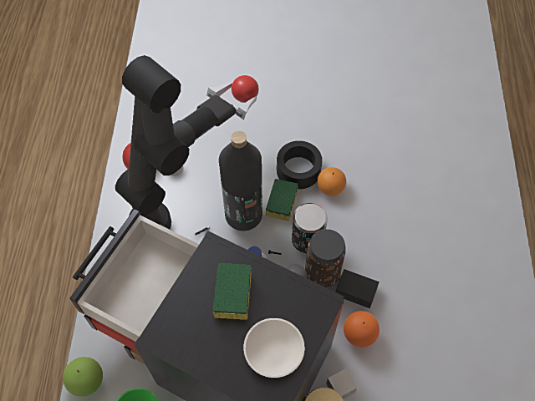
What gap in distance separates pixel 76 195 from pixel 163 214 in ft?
3.022

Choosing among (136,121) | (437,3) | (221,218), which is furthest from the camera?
(437,3)

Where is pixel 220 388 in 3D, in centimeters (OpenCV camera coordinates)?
(-7.7, 30.6, 106.2)

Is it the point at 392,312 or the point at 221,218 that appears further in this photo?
the point at 221,218

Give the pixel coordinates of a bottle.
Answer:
(242, 183)

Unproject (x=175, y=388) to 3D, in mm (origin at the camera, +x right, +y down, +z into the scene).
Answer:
(-178, 364, 1260)

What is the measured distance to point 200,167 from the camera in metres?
1.593

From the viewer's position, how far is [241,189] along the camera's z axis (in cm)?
134.3

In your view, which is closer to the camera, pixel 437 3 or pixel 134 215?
pixel 134 215

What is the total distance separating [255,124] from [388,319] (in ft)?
1.943

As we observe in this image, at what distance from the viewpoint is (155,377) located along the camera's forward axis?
126.1cm

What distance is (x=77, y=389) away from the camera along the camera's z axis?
1268 mm

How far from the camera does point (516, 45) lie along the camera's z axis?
2.651 metres

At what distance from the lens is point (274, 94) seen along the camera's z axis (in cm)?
170.6

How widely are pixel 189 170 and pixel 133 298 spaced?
0.450 metres

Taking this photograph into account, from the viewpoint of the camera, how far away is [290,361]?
107.8cm

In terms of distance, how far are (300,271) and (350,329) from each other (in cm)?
16.3

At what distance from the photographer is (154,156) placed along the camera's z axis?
1219 mm
